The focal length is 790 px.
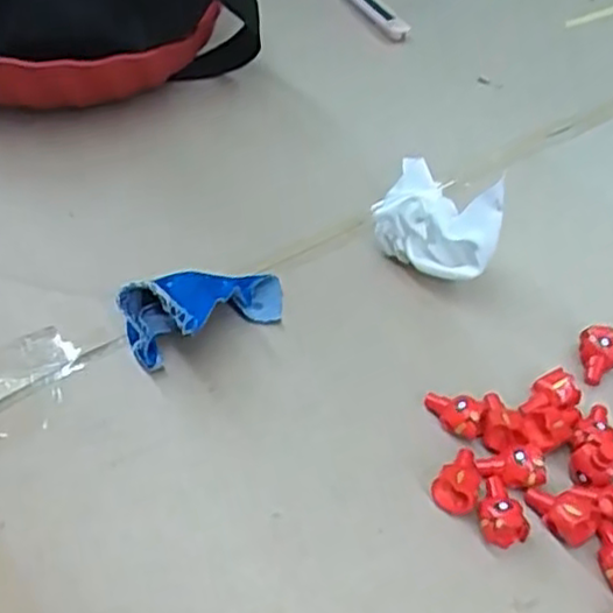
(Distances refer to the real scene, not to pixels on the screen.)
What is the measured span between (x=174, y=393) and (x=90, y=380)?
0.132ft

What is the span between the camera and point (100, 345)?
1.187 ft

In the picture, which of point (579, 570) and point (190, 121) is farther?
point (190, 121)

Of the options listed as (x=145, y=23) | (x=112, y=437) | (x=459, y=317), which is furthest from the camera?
(x=145, y=23)

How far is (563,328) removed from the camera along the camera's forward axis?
37.8 cm

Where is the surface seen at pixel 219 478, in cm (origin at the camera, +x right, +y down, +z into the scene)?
(-3.4, 6.8, 31.5)

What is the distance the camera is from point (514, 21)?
585mm

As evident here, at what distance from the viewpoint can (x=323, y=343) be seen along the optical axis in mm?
363

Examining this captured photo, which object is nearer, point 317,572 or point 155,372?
point 317,572

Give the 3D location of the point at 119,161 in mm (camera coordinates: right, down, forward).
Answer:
(-109, -85, 458)

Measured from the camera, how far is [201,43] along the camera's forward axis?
1.666 ft

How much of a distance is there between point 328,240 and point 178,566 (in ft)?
0.615

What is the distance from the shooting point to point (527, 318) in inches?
14.91

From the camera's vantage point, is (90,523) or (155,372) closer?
(90,523)

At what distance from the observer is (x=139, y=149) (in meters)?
0.466

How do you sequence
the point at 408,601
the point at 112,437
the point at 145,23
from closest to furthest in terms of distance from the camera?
the point at 408,601 → the point at 112,437 → the point at 145,23

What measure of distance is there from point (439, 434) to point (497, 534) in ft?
0.154

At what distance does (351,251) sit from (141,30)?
18.8 cm

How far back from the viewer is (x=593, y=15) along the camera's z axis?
59.9 centimetres

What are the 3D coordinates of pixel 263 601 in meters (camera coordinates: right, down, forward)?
(-0.015, 0.104, 0.283)

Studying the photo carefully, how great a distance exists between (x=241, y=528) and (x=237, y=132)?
264mm

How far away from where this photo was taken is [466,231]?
1.183 feet

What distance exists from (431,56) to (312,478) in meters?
0.342
